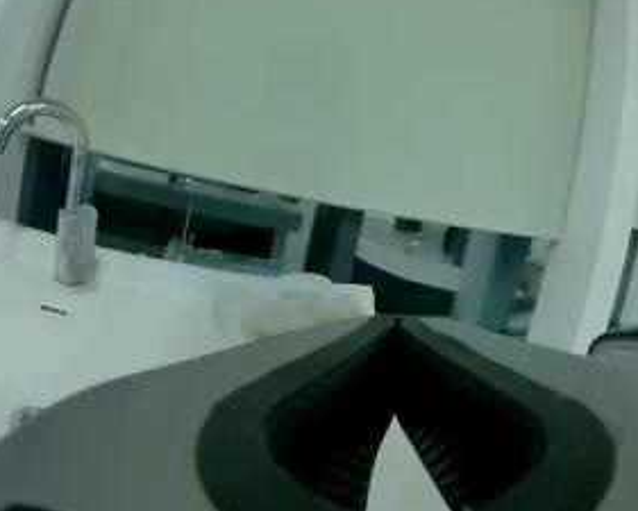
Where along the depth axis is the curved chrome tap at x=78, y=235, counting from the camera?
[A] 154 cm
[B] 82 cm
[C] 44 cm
[C] 44 cm
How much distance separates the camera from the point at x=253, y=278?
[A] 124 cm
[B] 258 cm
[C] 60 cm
[C] 60 cm
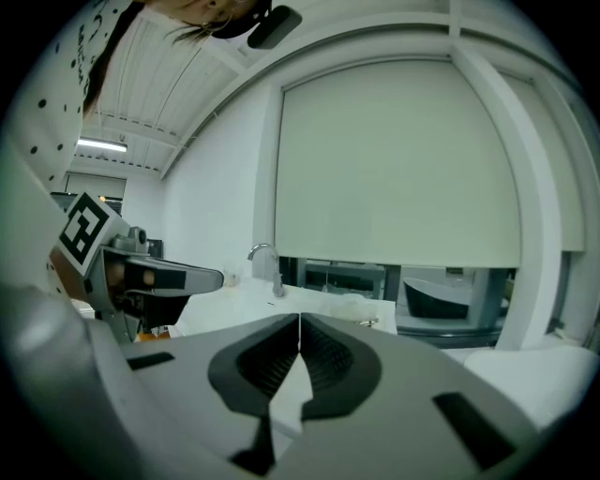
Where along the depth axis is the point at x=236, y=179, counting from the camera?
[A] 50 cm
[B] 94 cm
[B] 94 cm
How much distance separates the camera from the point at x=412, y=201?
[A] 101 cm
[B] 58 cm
[B] 58 cm
